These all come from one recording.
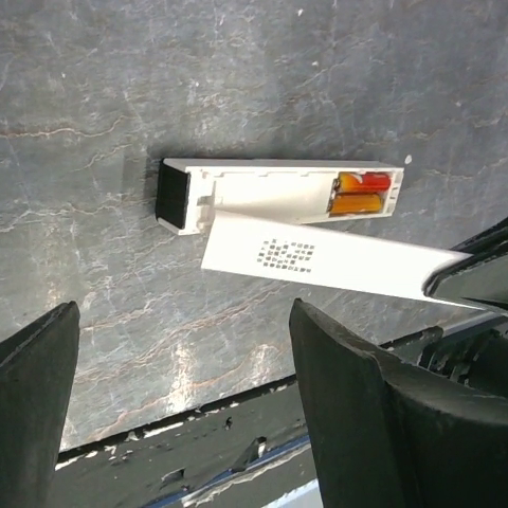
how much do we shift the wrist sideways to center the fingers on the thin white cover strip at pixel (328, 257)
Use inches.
right: 2.5
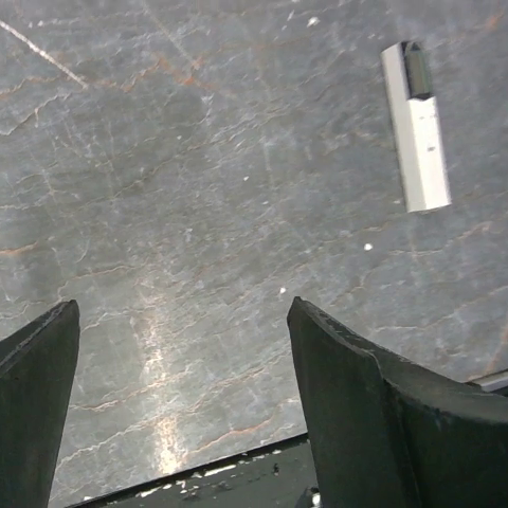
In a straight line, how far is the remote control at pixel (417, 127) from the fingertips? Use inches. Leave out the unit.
14.1
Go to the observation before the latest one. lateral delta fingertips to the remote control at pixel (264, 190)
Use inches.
right: 1.4
